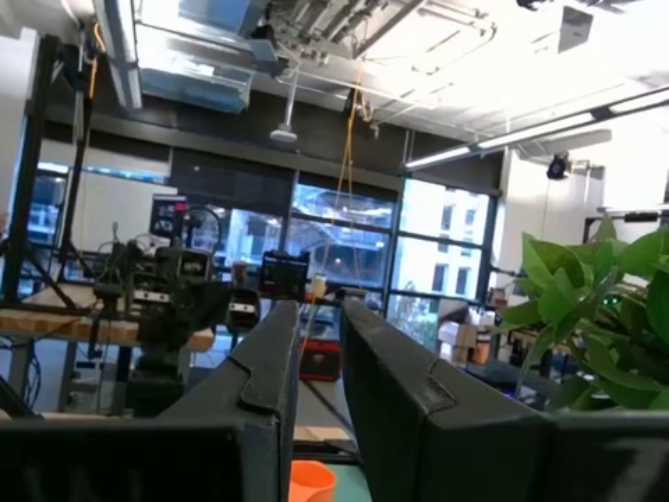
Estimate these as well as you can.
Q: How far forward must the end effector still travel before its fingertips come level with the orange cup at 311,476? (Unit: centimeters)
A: 27.7 centimeters
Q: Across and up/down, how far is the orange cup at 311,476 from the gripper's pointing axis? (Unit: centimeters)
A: right by 1.8 centimeters and down by 35.0 centimeters
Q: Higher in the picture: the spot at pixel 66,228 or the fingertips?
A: the spot at pixel 66,228
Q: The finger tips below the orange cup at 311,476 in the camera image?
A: no
